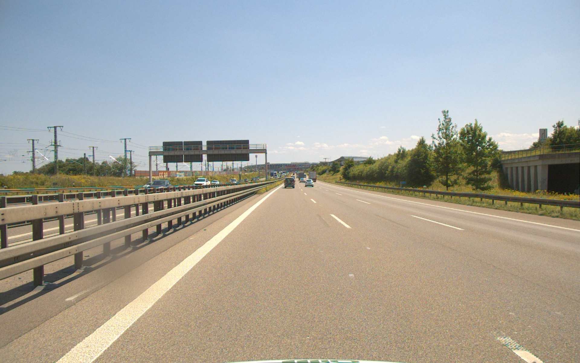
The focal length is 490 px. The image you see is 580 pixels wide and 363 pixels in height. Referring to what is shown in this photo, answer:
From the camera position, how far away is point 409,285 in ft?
23.6

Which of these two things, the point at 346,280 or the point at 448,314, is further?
the point at 346,280

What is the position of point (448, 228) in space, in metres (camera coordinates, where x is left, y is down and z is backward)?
(-5.11, 1.58, -16.18)

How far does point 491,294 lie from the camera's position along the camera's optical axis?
22.0 feet

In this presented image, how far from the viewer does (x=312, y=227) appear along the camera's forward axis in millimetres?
16015

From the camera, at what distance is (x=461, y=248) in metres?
11.3

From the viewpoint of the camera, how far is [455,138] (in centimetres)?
6372

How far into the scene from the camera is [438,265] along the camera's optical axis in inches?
355

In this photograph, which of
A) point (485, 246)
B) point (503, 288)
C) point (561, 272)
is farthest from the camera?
point (485, 246)

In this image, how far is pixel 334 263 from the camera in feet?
30.0

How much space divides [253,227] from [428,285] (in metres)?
9.42

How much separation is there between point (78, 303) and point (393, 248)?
23.4ft

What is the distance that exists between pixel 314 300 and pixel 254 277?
67.0 inches

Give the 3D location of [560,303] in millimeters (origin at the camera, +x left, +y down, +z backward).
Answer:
(-3375, 1506, -6186)

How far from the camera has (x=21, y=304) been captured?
604 cm

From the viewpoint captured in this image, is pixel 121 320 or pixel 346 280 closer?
pixel 121 320

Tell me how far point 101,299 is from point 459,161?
53261mm

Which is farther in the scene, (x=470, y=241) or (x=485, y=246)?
(x=470, y=241)

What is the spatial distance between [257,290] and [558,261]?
633 cm

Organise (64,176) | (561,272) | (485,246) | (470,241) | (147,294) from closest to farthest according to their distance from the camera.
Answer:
1. (147,294)
2. (561,272)
3. (485,246)
4. (470,241)
5. (64,176)

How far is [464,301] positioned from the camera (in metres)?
6.31

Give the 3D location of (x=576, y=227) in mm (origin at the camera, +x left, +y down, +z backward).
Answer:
(-9909, 1622, -17152)

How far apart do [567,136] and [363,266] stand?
66060mm
